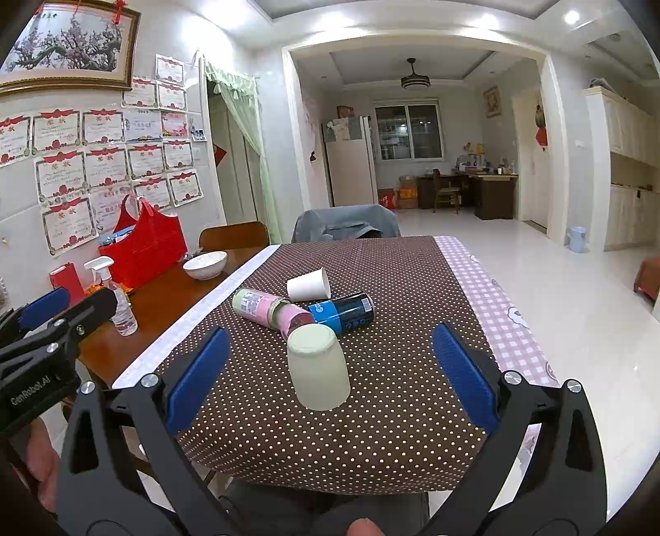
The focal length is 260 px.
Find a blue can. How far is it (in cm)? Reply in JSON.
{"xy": [354, 311], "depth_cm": 42.7}
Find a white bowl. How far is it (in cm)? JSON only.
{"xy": [196, 269], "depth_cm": 74.6}
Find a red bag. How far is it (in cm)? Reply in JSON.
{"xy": [154, 246], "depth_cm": 89.7}
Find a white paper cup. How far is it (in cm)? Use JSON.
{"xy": [314, 354], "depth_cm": 27.0}
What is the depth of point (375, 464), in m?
0.206
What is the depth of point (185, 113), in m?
1.273
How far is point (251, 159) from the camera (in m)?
2.395
